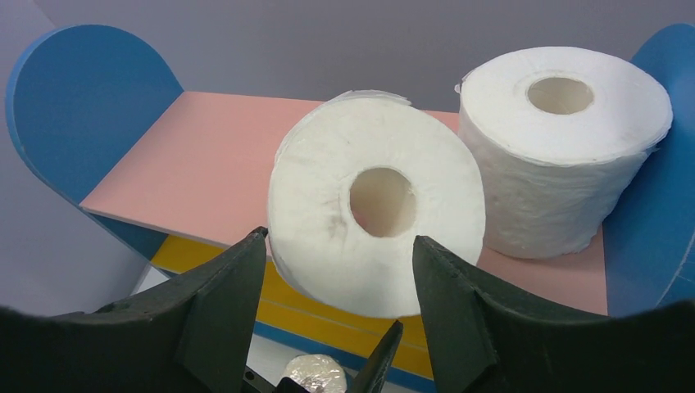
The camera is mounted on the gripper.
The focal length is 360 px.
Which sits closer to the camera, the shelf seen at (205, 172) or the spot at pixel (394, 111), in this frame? the spot at pixel (394, 111)
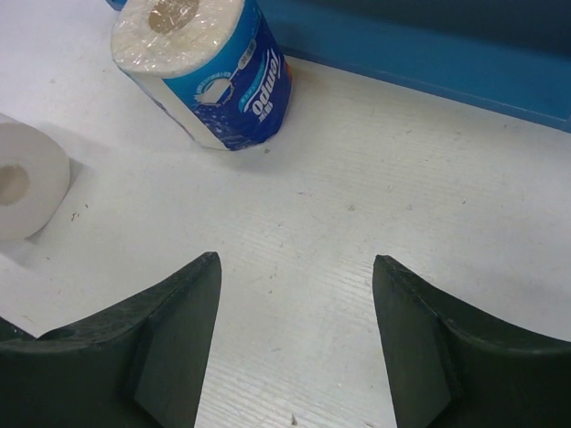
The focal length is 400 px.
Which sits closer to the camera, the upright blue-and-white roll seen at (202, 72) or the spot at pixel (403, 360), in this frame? the spot at pixel (403, 360)
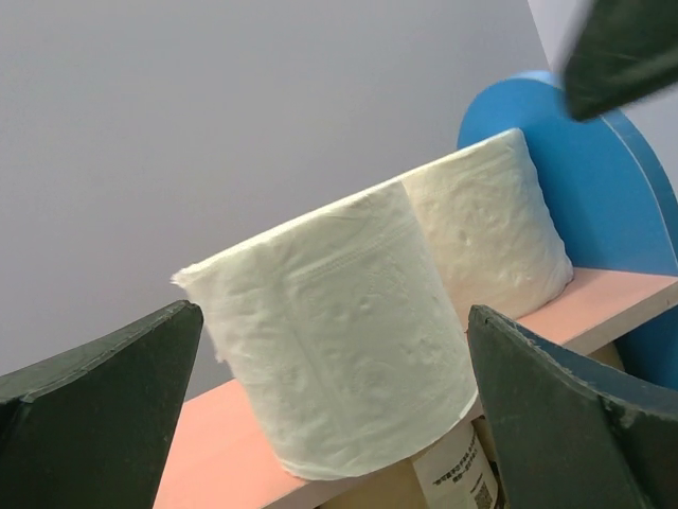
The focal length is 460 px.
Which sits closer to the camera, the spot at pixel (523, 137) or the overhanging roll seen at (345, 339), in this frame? the overhanging roll seen at (345, 339)
